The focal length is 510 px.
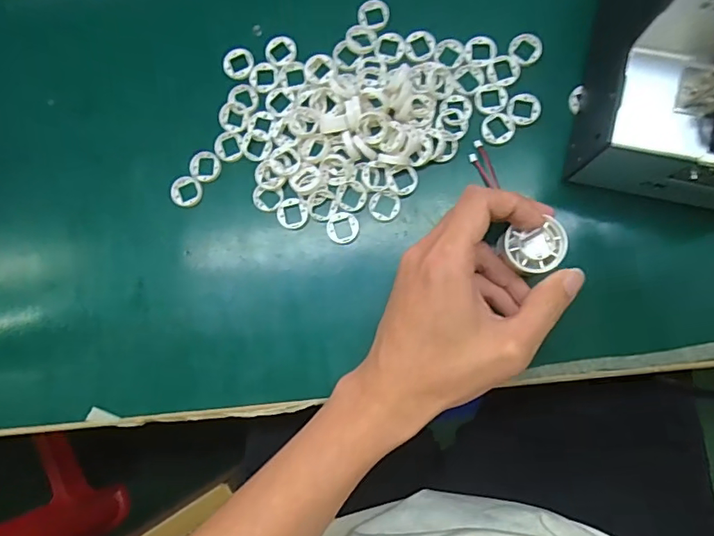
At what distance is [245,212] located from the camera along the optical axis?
370 mm

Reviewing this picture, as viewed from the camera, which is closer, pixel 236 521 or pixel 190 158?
pixel 236 521

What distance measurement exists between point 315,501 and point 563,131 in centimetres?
29.5

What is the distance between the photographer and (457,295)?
0.279m

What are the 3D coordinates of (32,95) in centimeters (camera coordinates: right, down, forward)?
(-25.4, -13.5, 39.8)

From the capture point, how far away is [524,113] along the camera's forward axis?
1.166ft

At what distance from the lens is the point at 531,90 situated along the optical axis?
357 mm

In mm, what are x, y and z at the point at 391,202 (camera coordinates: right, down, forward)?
(25, -46, 360)

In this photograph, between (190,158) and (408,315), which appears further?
(190,158)

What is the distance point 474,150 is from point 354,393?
0.610 feet

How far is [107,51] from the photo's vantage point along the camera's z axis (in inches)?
15.87

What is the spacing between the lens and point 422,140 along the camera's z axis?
0.351 meters

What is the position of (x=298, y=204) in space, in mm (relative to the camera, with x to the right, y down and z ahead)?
(-41, -45, 361)

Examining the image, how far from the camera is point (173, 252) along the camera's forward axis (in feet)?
1.225

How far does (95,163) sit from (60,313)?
0.115 m

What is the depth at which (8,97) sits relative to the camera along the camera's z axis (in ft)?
1.315

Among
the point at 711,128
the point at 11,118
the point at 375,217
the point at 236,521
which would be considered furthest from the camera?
the point at 11,118

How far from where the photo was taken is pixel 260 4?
1.263 feet

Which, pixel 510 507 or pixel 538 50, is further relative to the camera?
pixel 510 507

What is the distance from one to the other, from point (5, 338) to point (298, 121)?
26.5 cm

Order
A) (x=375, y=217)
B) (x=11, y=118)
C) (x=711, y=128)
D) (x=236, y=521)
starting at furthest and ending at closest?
(x=11, y=118), (x=375, y=217), (x=236, y=521), (x=711, y=128)

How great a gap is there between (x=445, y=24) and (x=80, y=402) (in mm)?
378

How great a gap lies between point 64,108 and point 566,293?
0.386m
